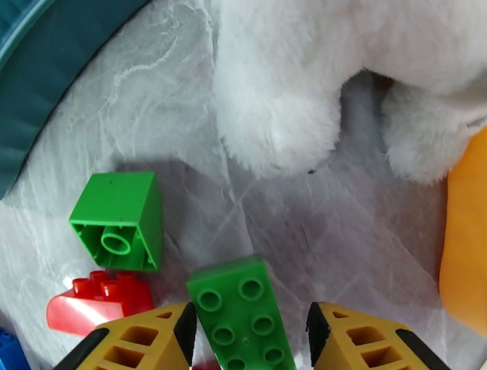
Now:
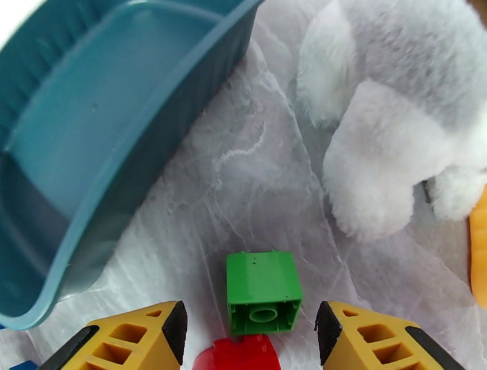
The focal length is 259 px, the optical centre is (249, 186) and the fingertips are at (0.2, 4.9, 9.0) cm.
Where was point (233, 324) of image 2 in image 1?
[91, 251]
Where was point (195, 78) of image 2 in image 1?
out of view
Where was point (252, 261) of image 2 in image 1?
[110, 180]
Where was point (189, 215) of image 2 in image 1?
[83, 129]
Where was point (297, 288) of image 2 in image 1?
[138, 212]
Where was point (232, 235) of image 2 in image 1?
[115, 150]
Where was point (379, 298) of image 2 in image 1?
[288, 263]
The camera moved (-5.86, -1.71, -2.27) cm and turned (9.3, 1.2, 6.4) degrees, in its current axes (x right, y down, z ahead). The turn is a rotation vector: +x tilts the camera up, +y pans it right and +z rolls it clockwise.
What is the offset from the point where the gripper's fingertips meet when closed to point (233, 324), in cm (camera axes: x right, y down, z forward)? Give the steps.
In image 1: (91, 251)
Lens distortion: too large to triangulate
Estimated depth ≈ 10.6 cm
Right of the camera ≈ -0.7 cm
Down from the camera ≈ 6.3 cm
Offset = (right, down, depth) - fingertips = (-0.7, 6.3, 10.6) - (0.2, 4.9, 9.0) = (-0.9, 1.4, 1.6) cm
Would the fingertips close on that exact spot? no
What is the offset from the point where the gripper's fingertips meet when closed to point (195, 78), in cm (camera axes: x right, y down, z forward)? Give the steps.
In image 1: out of view, so can't triangulate
Estimated depth ≈ 9.4 cm
Right of the camera ≈ -2.2 cm
Down from the camera ≈ -4.3 cm
Offset = (right, down, depth) - fingertips = (-2.2, -4.3, 9.4) - (0.2, 4.9, 9.0) = (-2.4, -9.2, 0.4) cm
Would the fingertips close on that exact spot? no
